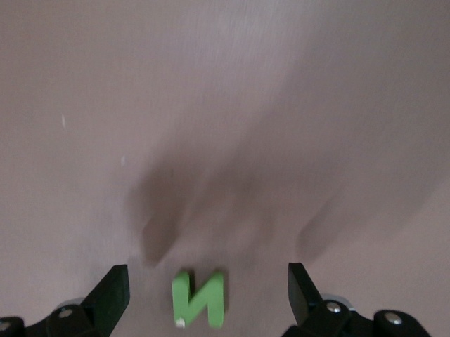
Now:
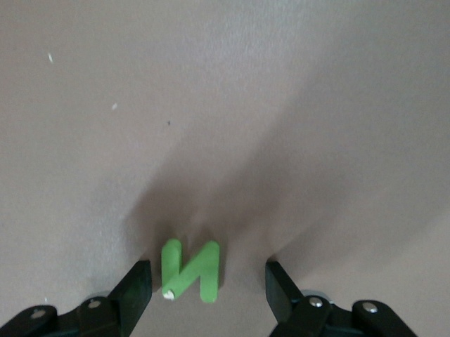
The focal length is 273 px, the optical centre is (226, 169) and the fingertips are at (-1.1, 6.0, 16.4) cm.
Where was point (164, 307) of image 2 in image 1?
[177, 333]
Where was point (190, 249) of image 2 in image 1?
[197, 280]
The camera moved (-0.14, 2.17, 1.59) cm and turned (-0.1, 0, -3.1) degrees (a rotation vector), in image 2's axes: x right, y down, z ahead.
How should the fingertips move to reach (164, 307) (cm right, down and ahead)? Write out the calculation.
In image 1: (177, 333)
Lens distortion: small, but there's too little parallax to triangulate reliably
Estimated depth ≈ 15.5 cm
Right of the camera = (x − centre x) × depth / focal length = (164 − 226) × 15.5 / 273 = -3.5 cm
Down from the camera = (y − centre y) × depth / focal length = (307 − 169) × 15.5 / 273 = 7.8 cm
Offset = (right, down, depth) − fingertips = (-3.5, 7.8, 15.5) − (-1.1, 6.0, 16.4) = (-2.4, 1.8, -0.9) cm
Would the fingertips close on that exact spot? maybe
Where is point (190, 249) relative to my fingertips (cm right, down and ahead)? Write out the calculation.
In image 1: (197, 280)
Lens distortion: small
With the camera's turn undone = (197, 280) rotated by (0.1, 0, 3.1) degrees = (191, 278)
Parallax in y = 278 − 249 = 29 px
Pixels from centre = 278 − 169 = 109 px
Depth = (focal length × move down − pixels from centre × move ahead) / parallax = (273 × 2.17 − 109 × 1.59) / 29 = (592.41 − 173.31) / 29 = 419.1 / 29 = 14.5 cm
Right of the camera = (x − centre x) × depth / focal length = (190 − 226) × 14.5 / 273 = -1.9 cm
Down from the camera = (y − centre y) × depth / focal length = (249 − 169) × 14.5 / 273 = 4.2 cm
Offset = (right, down, depth) − fingertips = (-1.9, 4.2, 14.5) − (-1.1, 6.0, 16.4) = (-0.8, -1.8, -1.9) cm
Would the fingertips close on that exact spot? no
